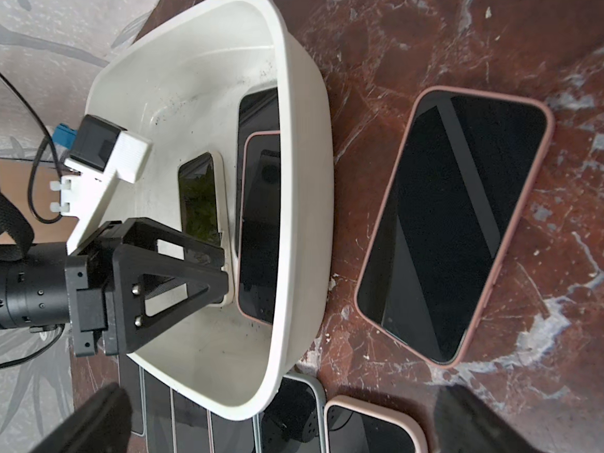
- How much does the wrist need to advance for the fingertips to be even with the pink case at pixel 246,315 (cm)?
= 17
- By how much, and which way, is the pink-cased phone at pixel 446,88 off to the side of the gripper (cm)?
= 10 to the right
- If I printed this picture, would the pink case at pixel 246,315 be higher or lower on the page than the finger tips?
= higher
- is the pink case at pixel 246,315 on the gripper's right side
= nope
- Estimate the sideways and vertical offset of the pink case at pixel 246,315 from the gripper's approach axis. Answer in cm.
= 3 to the left, 14 down
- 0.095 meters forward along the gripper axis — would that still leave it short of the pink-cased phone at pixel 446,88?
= yep
